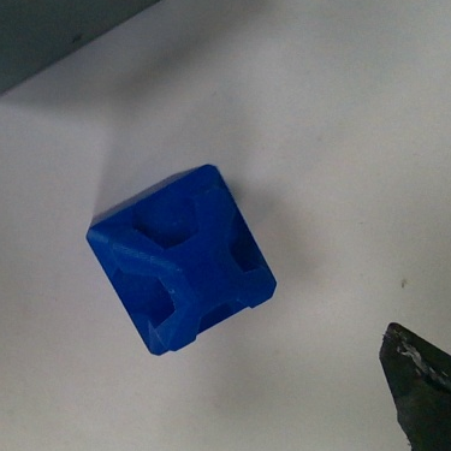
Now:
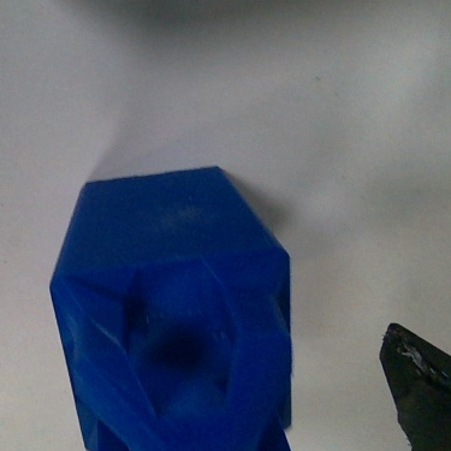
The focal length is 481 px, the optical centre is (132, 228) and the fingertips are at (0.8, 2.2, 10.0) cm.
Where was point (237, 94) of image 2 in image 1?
[168, 121]
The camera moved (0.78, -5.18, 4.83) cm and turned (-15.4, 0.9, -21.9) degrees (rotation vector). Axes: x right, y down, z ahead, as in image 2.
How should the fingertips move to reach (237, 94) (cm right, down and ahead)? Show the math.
In image 1: (168, 121)
Lens distortion: small
Without the rotation = (168, 121) rotated by (15.4, -0.9, 21.9) degrees = (231, 0)
Shift in y = 0 - 94 = -94 px
Pixels from centre = 0 - 228 = -228 px
Depth = (focal length × move down - pixels from centre × move ahead) / shift = (481 × (-5.18) - (-228) × 4.83) / (-94) = (-2491.58 - (-1101.24)) / (-94) = -1390.34 / (-94) = 14.8 cm
Right of the camera = (x - centre x) × depth / focal length = (237 - 132) × 14.8 / 481 = 3.2 cm
Down from the camera = (y - centre y) × depth / focal length = (94 - 228) × 14.8 / 481 = -4.1 cm
From the fingertips = (right, down, depth) - fingertips = (3.2, -4.1, 14.8) - (0.8, 2.2, 10.0) = (2.4, -6.3, 4.8) cm
Between the fingers? no
